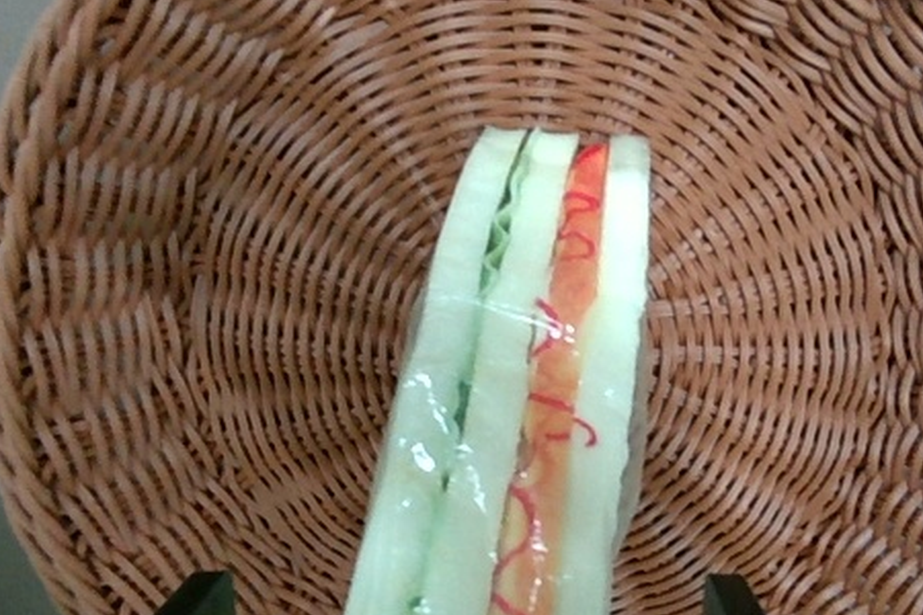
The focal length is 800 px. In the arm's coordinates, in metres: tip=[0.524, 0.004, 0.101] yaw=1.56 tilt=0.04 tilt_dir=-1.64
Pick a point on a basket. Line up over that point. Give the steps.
Basket: at (856, 361)
Spot straight below the gripper: (475, 585)
Error right in the picture ≈ 0.107 m
Error up in the picture ≈ 0.029 m
Picture right, in the arm's axes = (cos(yaw), sin(yaw)) = (cos(1.56), sin(1.56)) = (0.011, 1.000)
Picture up, in the arm's axes = (-sin(yaw), cos(yaw)) = (-1.000, 0.011)
Move = error right · picture right + error up · picture up = 0.107 · (0.011, 1.000) + 0.029 · (-1.000, 0.011) = (-0.028, 0.107) m
Target = tip + move = (0.524, 0.004) + (-0.028, 0.107) = (0.496, 0.111) m
Length of the move = √((-0.028)² + 0.107²) = 0.111 m
Lined up already (within 0.02 m)? 0.111 ≥ 0.02, so no
